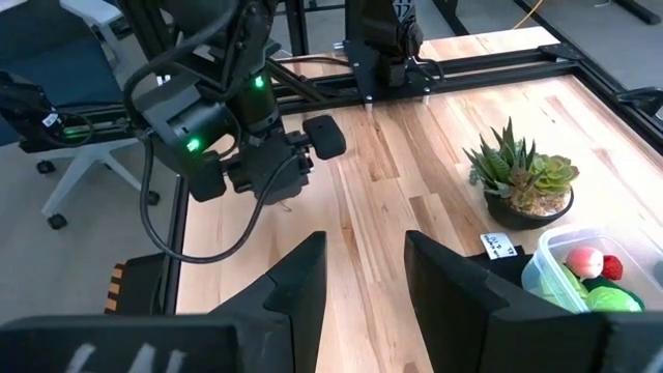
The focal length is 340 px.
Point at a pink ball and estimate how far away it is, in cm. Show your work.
Position in the image: (583, 258)
Endpoints: (584, 247), (584, 278)
Size in the image = 278 - 247 = 31 px
True size ~ 3.3 cm
Depth = focal length * true size / size in the image = 340 * 3.3 / 31 = 36.2 cm
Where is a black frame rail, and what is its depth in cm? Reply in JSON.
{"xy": [557, 60], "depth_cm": 66.5}
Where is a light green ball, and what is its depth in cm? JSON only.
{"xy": [606, 299], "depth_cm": 30.6}
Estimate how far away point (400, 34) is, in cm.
52.2
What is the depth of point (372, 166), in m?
0.523
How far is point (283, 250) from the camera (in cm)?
43.6
